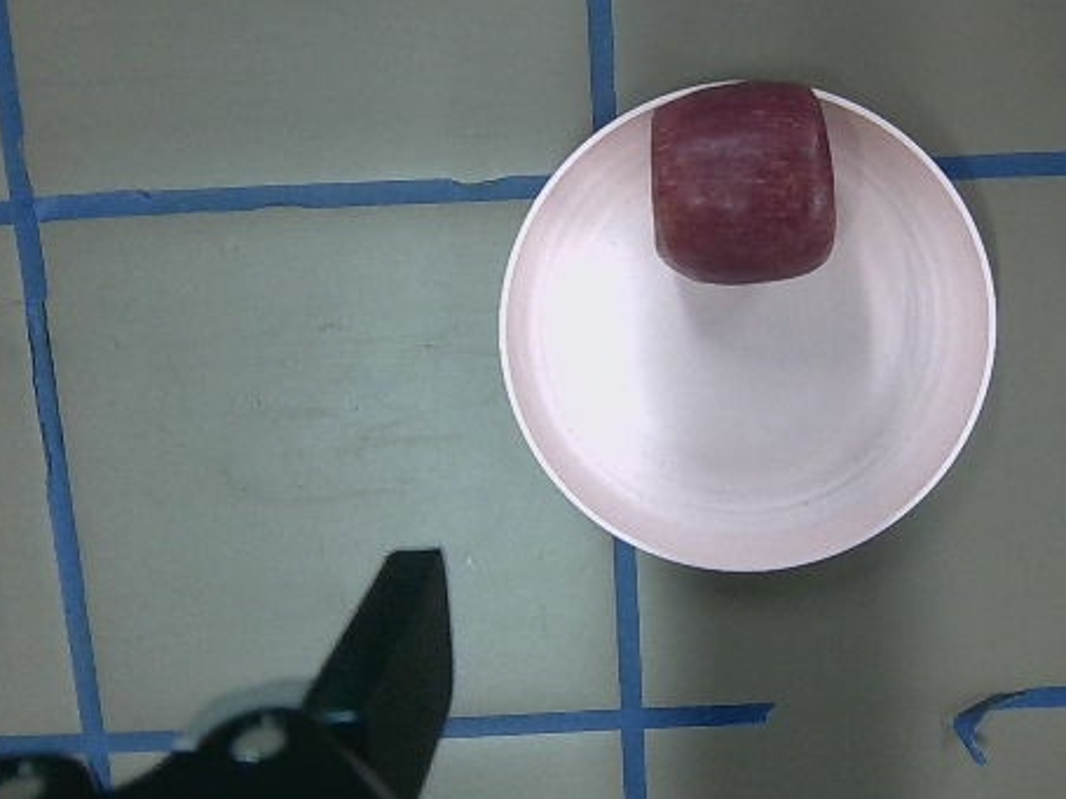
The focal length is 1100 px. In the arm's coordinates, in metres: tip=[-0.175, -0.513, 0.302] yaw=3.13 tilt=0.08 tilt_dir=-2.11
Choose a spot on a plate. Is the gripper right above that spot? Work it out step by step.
Plate: at (748, 446)
Spot straight below the gripper: (711, 309)
Gap right in the image ≈ 0.015 m
Gap up in the image ≈ -0.059 m
Image right, in the arm's axes = (cos(yaw), sin(yaw)) = (cos(3.13), sin(3.13)) = (-1.000, 0.012)
Image up, in the arm's axes = (-sin(yaw), cos(yaw)) = (-0.012, -1.000)
Move = gap right * image right + gap up * image up = 0.015 * (-1.000, 0.012) + (-0.059) * (-0.012, -1.000) = (-0.014, 0.059) m
New position = tip + move = (-0.175, -0.513) + (-0.014, 0.059) = (-0.189, -0.454) m
Distance to move = sqrt((-0.014)^2 + 0.059^2) = 0.061 m
Lined up (within 0.02 m)? 0.061 >= 0.02, so no
